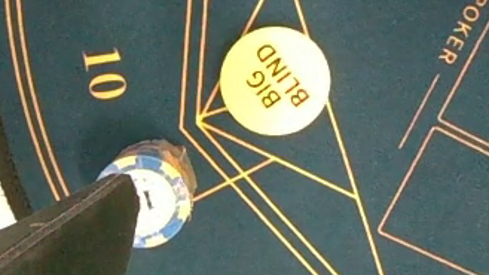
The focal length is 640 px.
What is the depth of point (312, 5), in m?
0.298
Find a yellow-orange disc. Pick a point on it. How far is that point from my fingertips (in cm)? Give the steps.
Where the fingertips would meet: at (325, 181), depth ~ 14.9 cm
Yellow-orange disc: at (277, 72), depth ~ 29.4 cm
Forward = object depth - fingertip depth = 29.4 - 14.9 = 14.5 cm
Right of the fingertips ~ -2.4 cm
Down from the fingertips ~ -3.2 cm
Straight-line distance = sqrt(forward**2 + right**2 + down**2) = sqrt(14.5**2 + (-2.4)**2 + (-3.2)**2) = 15.0 cm
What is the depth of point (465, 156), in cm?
32.0
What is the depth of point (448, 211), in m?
0.322
